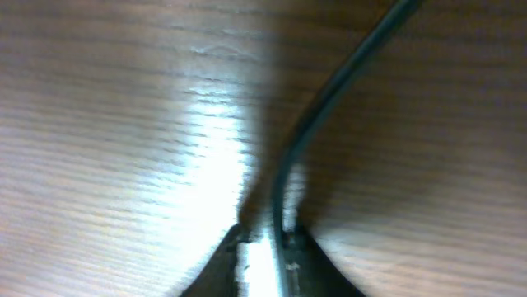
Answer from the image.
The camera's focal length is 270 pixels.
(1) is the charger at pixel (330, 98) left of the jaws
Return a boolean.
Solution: False
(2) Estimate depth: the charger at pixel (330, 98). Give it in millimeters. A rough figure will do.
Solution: 71
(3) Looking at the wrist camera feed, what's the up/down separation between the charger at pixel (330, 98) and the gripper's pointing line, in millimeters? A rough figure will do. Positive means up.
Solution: +53
